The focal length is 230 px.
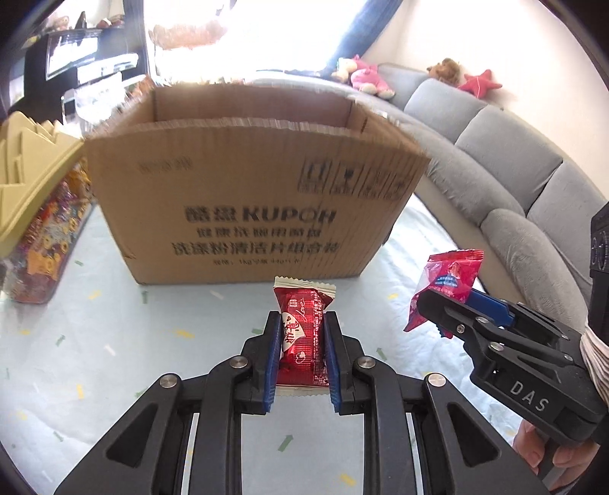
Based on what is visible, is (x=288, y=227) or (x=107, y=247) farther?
(x=107, y=247)

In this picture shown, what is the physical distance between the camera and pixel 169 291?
7.51 inches

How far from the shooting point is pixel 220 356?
16.5cm

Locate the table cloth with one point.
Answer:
[95,342]

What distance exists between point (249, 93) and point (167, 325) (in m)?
0.237

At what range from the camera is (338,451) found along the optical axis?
130mm

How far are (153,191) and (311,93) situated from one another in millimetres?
193

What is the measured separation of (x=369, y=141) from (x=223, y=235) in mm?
114

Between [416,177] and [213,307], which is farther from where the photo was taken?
[213,307]

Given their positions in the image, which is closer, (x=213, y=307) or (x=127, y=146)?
(x=127, y=146)

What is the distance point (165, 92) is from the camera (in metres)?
0.166

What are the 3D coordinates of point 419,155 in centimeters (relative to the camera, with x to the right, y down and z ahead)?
(7.8, -6.9, 13.1)

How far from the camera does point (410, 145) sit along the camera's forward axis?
0.509 ft

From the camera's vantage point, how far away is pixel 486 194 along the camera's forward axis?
649 millimetres

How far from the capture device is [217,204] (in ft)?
0.445

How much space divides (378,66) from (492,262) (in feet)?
8.215

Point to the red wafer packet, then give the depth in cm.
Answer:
[302, 335], 10.6 cm

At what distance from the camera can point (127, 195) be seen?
111 mm

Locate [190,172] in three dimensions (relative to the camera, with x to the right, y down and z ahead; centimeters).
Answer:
(-6.2, -4.8, 11.4)
